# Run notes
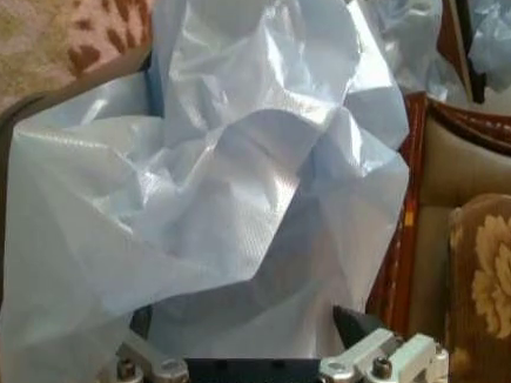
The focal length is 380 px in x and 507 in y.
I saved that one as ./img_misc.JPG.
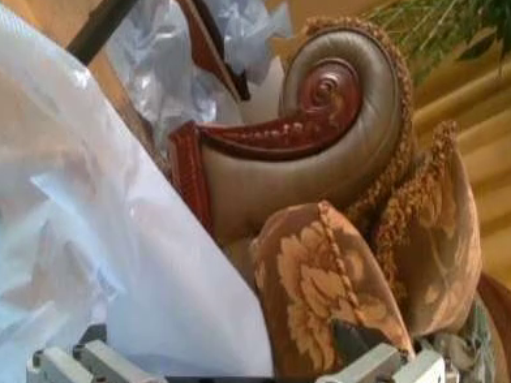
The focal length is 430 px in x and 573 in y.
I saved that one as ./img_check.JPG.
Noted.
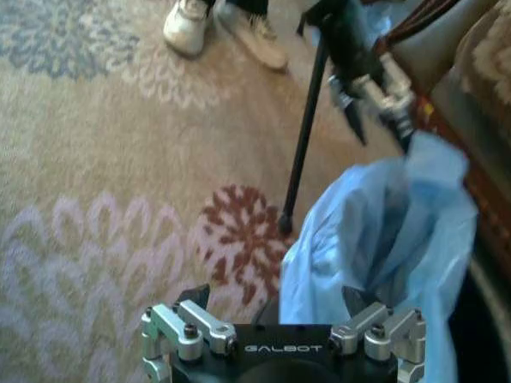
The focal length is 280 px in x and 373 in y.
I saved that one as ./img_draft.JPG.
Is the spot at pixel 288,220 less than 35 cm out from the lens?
No.
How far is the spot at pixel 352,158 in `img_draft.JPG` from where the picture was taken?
Approximately 86.6 cm.
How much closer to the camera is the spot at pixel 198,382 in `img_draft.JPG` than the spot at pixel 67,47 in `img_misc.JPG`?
33.1 cm.
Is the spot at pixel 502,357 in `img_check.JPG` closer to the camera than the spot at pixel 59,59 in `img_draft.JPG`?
No.
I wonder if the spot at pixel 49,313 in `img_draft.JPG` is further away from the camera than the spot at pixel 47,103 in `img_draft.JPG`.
No.
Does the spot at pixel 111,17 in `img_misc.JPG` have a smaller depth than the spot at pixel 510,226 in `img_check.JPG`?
Yes.
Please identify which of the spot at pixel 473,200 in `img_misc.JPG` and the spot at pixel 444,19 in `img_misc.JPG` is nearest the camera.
The spot at pixel 473,200 in `img_misc.JPG`.
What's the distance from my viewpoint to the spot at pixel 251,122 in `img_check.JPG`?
Approximately 160.3 cm.
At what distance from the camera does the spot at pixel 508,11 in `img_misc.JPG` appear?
Approximately 140.7 cm.
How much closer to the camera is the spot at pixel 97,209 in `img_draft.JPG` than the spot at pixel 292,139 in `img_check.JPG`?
44.9 cm.
